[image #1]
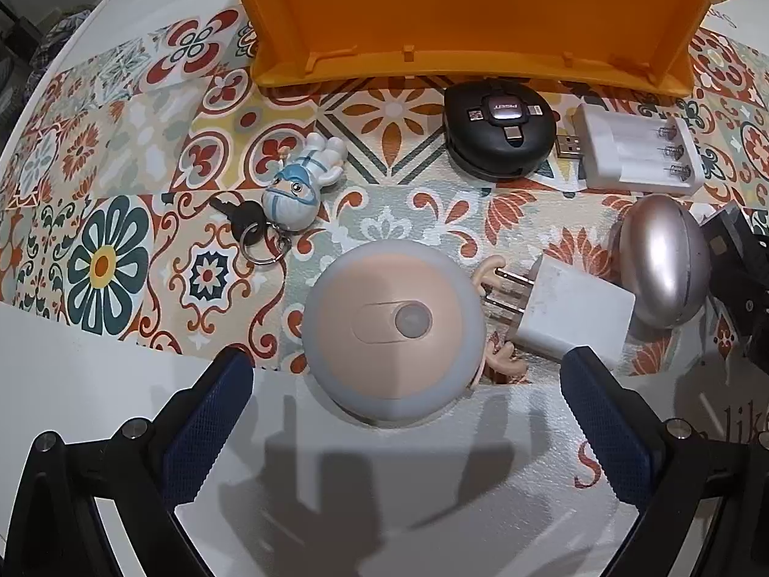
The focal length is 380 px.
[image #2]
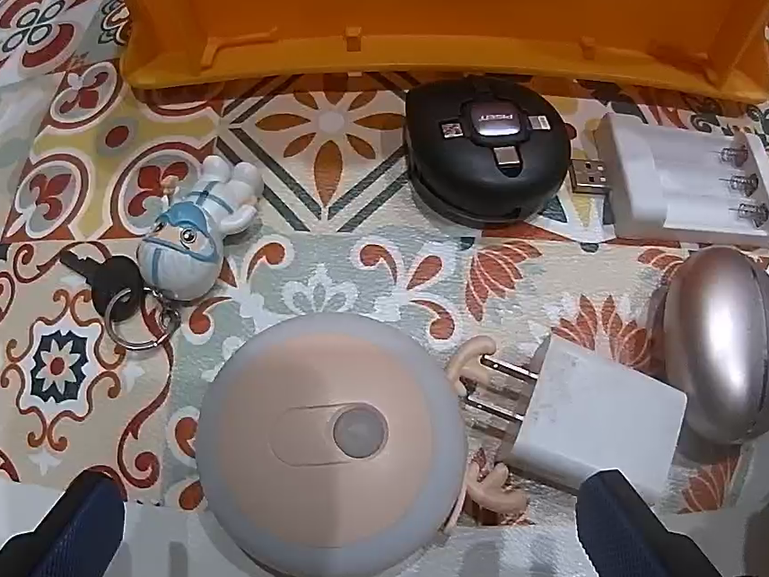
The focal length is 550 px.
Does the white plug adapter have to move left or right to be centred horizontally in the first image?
Left.
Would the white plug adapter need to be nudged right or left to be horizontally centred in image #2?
Left.
